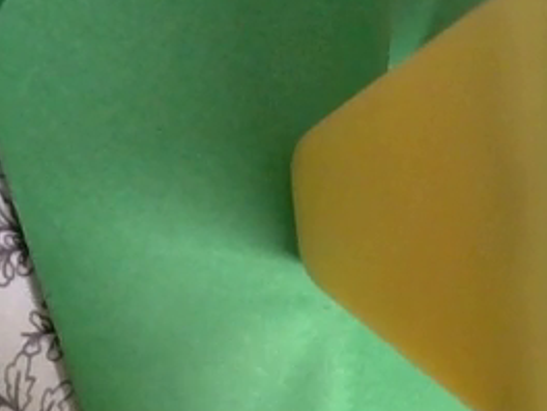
### Give me the range from the camera to point (276, 260). (in millimeters) Digits only.
89

### Need depth of point (264, 275) from the camera. (in millimeters) Digits only.
89

### Which one is closer up, point (301, 366) or point (407, 266)?
point (407, 266)

